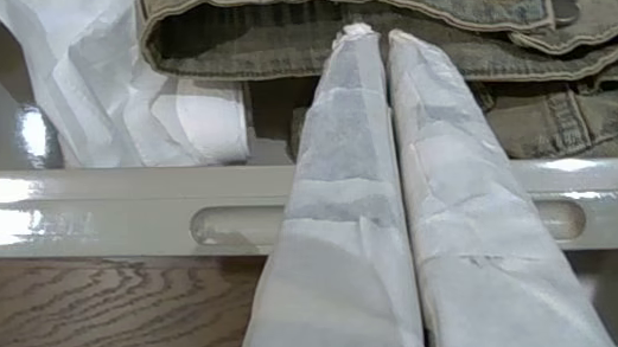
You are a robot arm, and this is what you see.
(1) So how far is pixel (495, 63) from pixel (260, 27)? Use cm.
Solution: Around 11cm
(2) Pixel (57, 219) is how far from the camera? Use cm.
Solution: Around 27cm
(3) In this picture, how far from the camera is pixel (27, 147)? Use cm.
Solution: Around 48cm
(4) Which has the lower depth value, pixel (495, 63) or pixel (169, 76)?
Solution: Pixel (495, 63)
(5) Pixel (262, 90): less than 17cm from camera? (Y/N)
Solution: N
